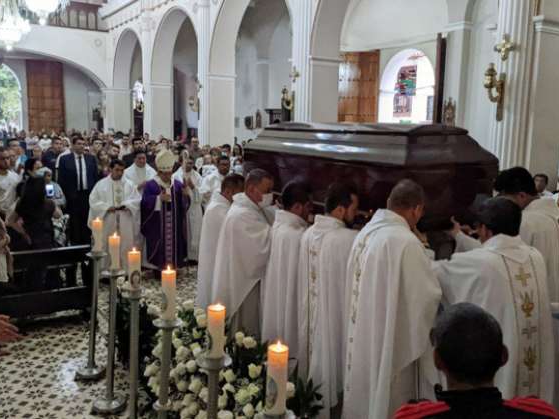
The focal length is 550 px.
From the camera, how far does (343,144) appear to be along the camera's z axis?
361cm

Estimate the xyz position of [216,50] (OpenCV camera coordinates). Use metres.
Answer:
(-1.48, -3.74, 12.95)

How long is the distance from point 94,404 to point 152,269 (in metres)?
3.57

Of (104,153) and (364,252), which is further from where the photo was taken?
(104,153)

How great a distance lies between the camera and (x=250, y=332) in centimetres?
413

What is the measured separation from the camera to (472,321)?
1.41m

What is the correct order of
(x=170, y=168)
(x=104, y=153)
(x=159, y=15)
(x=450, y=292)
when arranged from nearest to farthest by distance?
1. (x=450, y=292)
2. (x=170, y=168)
3. (x=104, y=153)
4. (x=159, y=15)

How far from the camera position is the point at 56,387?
161 inches

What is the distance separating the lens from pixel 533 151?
19.2 feet

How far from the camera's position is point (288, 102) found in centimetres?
991

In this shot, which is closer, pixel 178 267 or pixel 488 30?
pixel 178 267

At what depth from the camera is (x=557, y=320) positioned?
2.93 meters

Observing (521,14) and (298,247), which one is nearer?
(298,247)

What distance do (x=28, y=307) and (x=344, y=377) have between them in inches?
129

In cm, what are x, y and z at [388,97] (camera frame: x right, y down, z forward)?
(351, -360, 1755)

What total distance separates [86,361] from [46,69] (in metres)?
22.5

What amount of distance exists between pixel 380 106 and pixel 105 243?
12.3 m

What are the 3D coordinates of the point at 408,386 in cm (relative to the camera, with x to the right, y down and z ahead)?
(65, 88, 273)

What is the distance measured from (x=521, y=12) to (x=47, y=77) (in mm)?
22619

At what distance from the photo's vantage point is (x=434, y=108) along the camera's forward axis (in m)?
10.2

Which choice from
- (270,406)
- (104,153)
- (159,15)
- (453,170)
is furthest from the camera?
(159,15)

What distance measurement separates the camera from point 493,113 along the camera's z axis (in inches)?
237

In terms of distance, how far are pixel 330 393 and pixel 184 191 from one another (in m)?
4.55
